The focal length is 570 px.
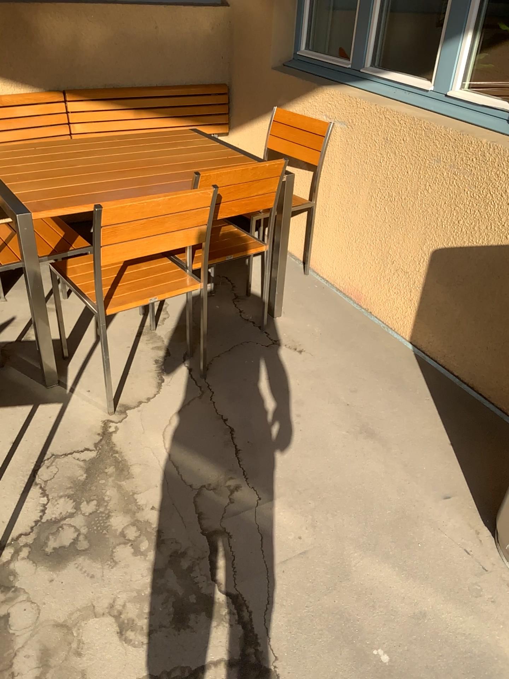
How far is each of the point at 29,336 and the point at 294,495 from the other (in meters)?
1.46

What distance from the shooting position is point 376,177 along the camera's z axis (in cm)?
273

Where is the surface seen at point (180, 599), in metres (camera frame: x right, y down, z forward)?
(-0.21, 0.73, 1.57)

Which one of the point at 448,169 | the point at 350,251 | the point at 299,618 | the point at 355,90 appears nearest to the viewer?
the point at 299,618

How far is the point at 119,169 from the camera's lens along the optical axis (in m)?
2.42

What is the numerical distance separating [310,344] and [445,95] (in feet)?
4.10

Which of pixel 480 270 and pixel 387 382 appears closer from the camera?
pixel 480 270

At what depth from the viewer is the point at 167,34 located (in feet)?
11.6

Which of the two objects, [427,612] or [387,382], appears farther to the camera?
[387,382]

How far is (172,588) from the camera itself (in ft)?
5.24

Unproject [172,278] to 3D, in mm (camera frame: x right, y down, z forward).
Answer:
(-329, -233, 2236)

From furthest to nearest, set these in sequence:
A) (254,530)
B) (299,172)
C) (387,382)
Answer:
(299,172), (387,382), (254,530)

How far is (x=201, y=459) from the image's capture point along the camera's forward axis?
80.4 inches

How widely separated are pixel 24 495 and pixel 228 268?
180cm

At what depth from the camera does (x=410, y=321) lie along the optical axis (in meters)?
2.73

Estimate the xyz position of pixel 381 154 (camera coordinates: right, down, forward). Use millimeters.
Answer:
(595, -865, 2666)

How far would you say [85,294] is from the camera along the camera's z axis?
2232mm

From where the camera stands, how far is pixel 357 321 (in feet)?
9.64

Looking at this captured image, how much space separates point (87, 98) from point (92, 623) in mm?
2956

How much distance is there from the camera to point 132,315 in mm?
2818

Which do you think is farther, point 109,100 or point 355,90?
point 109,100

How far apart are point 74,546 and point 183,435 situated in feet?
1.91

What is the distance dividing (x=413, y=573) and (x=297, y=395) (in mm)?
893
